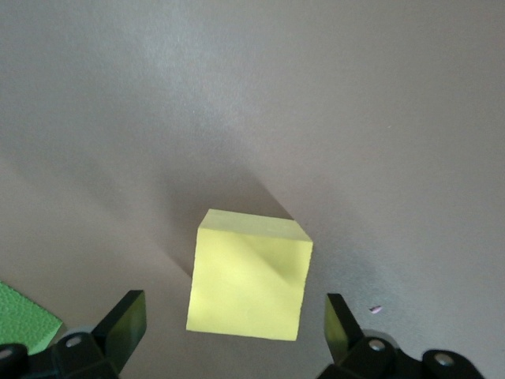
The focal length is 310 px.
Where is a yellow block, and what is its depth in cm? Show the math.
Location: (251, 258)
Opposite edges: (194, 269), (304, 282)
Size in pixels = √((304 − 194)² + (282 − 269)²) = 111 px
Real size ≈ 6.2 cm
Distance from the camera = focal length × real size ÷ size in pixels = 310 × 6.2 ÷ 111 = 17.3 cm
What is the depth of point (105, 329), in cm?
11.5
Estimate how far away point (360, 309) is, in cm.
23.7
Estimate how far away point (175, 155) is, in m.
0.219
